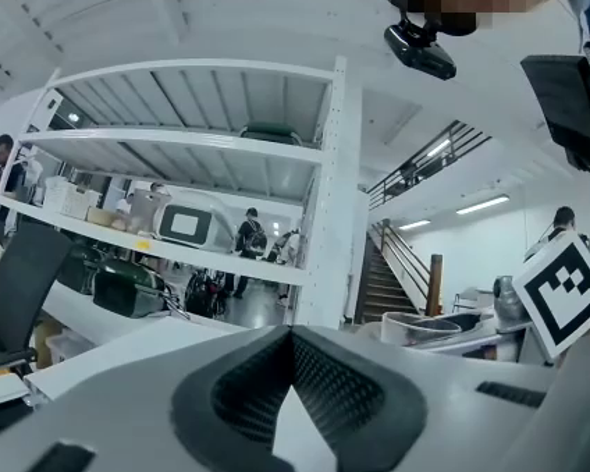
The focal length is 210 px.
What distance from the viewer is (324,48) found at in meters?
1.358

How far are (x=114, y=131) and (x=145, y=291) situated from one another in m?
0.750

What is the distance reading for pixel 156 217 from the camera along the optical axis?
2.678ft

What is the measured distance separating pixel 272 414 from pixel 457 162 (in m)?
3.876

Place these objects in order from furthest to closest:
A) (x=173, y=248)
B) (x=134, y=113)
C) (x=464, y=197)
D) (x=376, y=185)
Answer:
(x=376, y=185) → (x=464, y=197) → (x=134, y=113) → (x=173, y=248)

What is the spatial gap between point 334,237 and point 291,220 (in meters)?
4.227

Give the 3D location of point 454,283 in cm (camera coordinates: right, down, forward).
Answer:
(333.2, 102.1, 377.9)

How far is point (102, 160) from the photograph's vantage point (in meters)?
0.987

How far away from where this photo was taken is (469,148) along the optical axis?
2.840m

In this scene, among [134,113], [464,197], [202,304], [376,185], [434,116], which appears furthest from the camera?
[376,185]

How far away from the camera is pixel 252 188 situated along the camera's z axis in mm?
1223

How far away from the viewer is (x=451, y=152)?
3.140m

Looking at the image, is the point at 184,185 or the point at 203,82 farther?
the point at 184,185

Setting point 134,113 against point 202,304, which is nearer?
point 134,113

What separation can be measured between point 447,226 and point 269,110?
4.896 meters

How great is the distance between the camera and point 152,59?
133.7 centimetres

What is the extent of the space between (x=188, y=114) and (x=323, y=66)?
1.108 m

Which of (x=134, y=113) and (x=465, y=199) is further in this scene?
(x=465, y=199)

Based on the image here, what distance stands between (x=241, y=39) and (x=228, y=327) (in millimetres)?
2199

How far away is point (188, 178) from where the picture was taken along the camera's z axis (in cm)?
119.5

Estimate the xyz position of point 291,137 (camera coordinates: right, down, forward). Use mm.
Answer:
(-15, -464, 920)

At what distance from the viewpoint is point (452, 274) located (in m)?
3.864

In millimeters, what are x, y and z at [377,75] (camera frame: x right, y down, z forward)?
(674, -1272, 1358)
